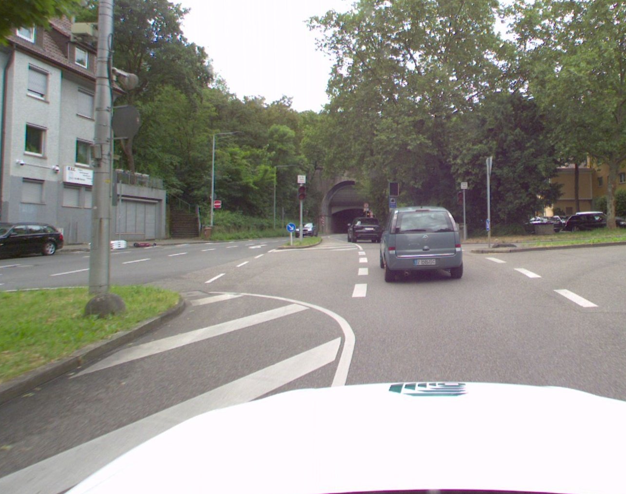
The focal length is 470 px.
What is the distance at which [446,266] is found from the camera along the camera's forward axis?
8914 mm

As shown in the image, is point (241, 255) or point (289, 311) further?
point (241, 255)

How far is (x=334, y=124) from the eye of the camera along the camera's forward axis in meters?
45.1

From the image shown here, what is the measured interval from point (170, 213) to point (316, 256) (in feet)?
106

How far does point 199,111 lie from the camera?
171 ft

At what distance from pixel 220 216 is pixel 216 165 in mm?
4420

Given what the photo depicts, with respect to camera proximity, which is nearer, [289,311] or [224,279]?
[289,311]

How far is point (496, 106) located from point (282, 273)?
21431mm

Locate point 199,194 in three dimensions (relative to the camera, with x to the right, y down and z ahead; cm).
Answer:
(-953, -476, 4536)

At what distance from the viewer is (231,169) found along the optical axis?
152ft

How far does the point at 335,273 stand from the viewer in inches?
474

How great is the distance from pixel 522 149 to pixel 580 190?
34.4 metres

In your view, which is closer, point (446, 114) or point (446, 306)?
point (446, 306)

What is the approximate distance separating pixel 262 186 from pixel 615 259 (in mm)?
43705

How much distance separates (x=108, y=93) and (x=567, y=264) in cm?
1037

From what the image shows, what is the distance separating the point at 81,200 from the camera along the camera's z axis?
3159 centimetres

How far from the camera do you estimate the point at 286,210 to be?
71.7 meters

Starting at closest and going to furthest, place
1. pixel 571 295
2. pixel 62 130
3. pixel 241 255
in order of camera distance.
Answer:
pixel 571 295 < pixel 241 255 < pixel 62 130

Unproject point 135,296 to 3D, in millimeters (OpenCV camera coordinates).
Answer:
(-2665, 747, 8448)

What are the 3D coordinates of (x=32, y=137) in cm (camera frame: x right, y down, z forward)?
(-1403, -580, 2809)

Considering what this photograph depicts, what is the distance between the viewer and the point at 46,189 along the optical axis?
28578 millimetres

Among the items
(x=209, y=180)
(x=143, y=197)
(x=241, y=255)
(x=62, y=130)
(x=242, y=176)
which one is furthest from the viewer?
(x=242, y=176)

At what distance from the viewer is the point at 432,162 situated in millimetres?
33082
